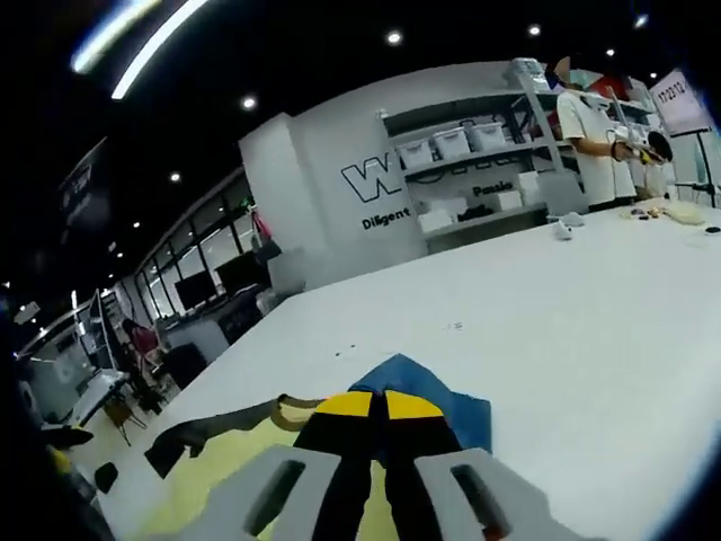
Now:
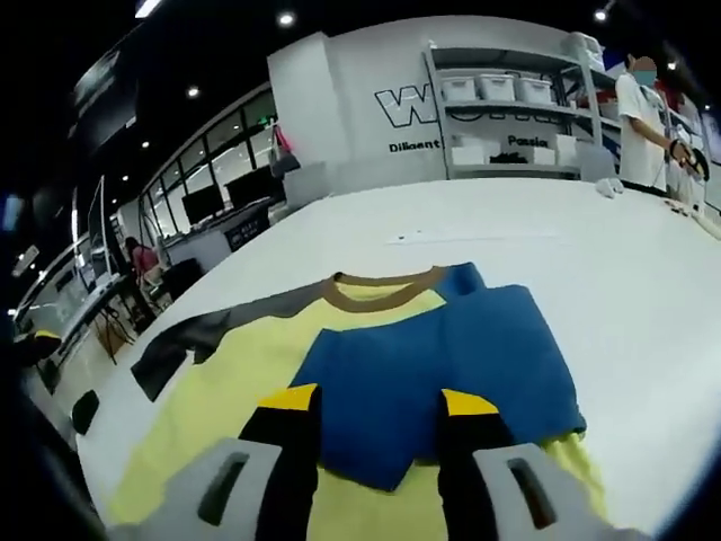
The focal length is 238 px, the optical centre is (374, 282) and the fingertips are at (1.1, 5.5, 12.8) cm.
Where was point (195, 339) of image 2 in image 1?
[190, 440]
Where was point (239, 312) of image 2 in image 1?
[215, 422]
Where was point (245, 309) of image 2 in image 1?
[219, 420]
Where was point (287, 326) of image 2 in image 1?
[247, 436]
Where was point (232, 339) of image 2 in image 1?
[212, 444]
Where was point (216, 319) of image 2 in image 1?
[202, 426]
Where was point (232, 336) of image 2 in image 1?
[212, 441]
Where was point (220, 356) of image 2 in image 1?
[206, 454]
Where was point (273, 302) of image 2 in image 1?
[240, 416]
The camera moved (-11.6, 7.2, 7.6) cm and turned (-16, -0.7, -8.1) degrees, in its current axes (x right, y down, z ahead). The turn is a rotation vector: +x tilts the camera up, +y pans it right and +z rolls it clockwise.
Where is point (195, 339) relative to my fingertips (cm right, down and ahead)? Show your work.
Same point in image 1: (190, 440)
Lens distortion: too large to triangulate
Depth ≈ 22.9 cm
Right of the camera ≈ -22.3 cm
Down from the camera ≈ 7.1 cm
Offset = (right, down, depth) − fingertips = (-22.3, 7.1, 22.9) − (1.1, 5.5, 12.8) = (-23.4, 1.6, 10.1) cm
If I closed now, would that point be between the fingertips? no
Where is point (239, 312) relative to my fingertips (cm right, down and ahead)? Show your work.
Same point in image 1: (215, 422)
Lens distortion: too large to triangulate
Depth ≈ 25.6 cm
Right of the camera ≈ -16.5 cm
Down from the camera ≈ 3.7 cm
Offset = (right, down, depth) − fingertips = (-16.5, 3.7, 25.6) − (1.1, 5.5, 12.8) = (-17.6, -1.8, 12.8) cm
If I closed now, would that point be between the fingertips? no
